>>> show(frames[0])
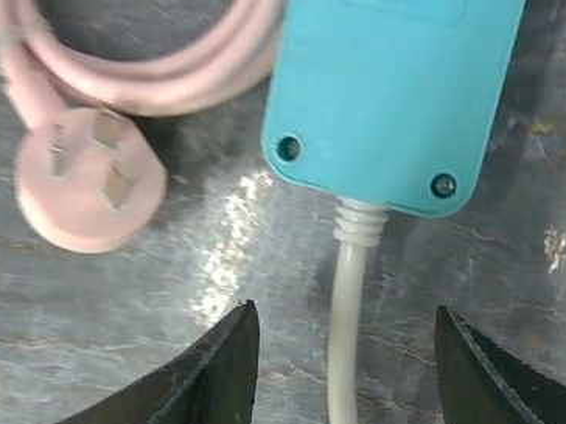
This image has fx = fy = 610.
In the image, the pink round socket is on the left.
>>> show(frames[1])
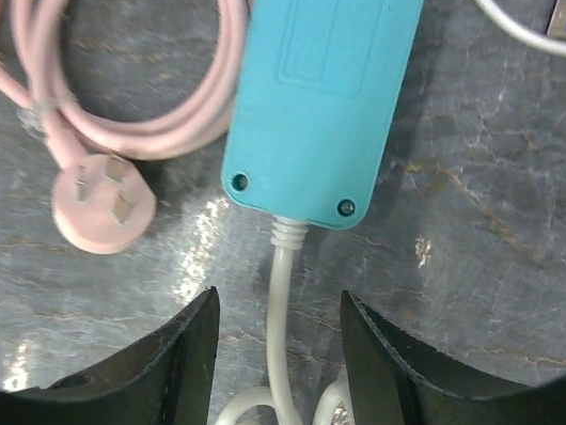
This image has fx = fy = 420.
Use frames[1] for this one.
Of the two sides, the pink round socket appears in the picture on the left.
